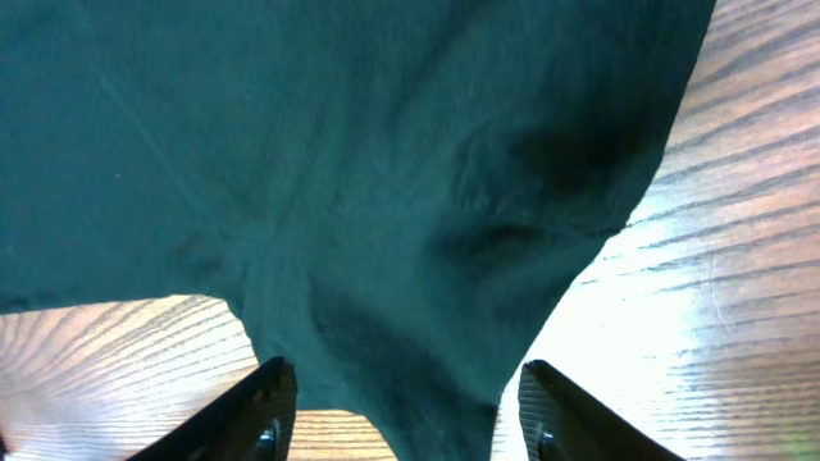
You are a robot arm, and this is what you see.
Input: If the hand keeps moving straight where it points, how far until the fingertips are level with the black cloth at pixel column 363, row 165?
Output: 3.3 in
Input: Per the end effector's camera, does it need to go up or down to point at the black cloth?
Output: Up
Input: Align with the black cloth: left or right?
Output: Left
